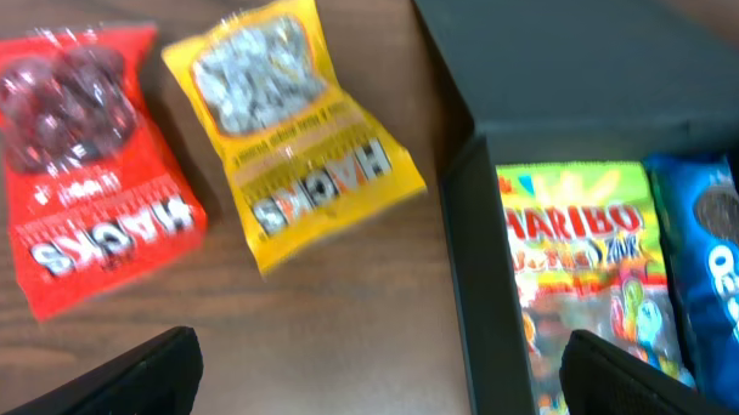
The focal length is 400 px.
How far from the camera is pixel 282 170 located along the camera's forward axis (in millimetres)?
238

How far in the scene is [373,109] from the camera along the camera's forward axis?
28.1 cm

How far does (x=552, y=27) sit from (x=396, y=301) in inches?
8.53

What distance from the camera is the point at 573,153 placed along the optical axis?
0.769 feet

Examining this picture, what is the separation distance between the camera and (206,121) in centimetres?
24.6

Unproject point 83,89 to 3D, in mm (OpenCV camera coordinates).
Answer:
(-162, -67, 225)

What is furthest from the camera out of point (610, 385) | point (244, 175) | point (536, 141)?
point (244, 175)

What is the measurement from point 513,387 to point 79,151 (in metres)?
0.260

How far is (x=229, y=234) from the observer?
252 mm

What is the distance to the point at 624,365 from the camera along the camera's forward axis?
0.073 m

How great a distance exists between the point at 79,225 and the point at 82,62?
9.3cm

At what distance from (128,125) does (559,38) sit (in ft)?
0.901

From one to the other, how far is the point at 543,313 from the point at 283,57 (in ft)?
0.729

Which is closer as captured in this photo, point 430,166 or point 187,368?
point 187,368

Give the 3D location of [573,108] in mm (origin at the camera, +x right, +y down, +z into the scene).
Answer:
(109, -53, 208)

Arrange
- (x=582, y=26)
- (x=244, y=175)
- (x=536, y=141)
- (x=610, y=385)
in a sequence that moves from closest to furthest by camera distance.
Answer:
(x=610, y=385)
(x=536, y=141)
(x=244, y=175)
(x=582, y=26)

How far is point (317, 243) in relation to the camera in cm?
25.5

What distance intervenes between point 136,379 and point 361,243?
0.189m

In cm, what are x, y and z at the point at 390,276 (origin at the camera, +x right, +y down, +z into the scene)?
(1.4, 4.4, 25.4)

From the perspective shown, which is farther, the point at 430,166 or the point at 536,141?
the point at 430,166

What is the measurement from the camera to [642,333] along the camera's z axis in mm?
238

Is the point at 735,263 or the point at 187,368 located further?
the point at 735,263

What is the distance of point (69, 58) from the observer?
0.749ft
